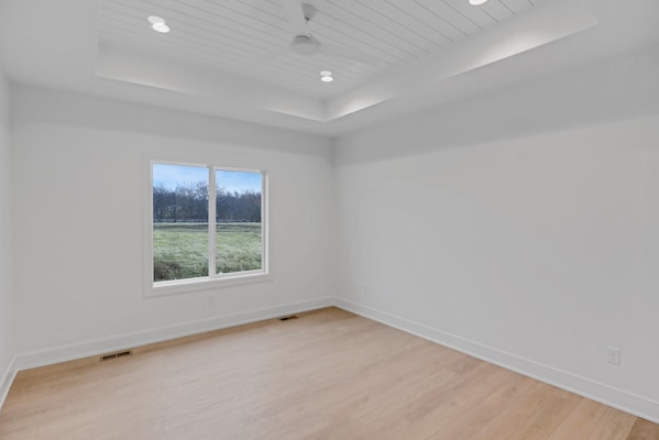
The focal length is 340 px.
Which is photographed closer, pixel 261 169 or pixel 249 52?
pixel 249 52

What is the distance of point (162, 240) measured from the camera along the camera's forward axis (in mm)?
3915

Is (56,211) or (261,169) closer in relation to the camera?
(56,211)

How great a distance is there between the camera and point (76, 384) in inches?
110

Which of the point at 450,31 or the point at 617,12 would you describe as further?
the point at 450,31

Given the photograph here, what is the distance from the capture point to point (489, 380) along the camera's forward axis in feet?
9.41

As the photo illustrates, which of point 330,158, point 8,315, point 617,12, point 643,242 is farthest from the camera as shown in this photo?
point 330,158

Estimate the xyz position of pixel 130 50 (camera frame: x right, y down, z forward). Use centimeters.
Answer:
(-173, -148, 298)

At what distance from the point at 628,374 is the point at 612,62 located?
2286mm

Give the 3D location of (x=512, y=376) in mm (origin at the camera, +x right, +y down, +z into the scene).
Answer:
(1576, 1352, 2926)

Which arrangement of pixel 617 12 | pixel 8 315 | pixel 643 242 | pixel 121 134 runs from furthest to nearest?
pixel 121 134 → pixel 8 315 → pixel 643 242 → pixel 617 12

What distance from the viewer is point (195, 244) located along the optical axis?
13.6 ft

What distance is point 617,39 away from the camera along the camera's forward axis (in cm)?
225

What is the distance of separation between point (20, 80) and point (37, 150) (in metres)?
0.59

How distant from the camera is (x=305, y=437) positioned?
7.01ft

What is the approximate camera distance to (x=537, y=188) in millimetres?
2915

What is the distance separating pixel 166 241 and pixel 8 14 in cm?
243

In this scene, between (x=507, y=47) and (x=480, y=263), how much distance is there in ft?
6.20

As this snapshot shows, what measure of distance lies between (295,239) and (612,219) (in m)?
3.46

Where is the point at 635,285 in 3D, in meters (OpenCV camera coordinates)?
(2.18, 0.47, 2.41)

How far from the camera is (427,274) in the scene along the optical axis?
12.6 ft

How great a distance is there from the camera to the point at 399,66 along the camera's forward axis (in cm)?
330

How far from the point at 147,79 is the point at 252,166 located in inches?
61.4
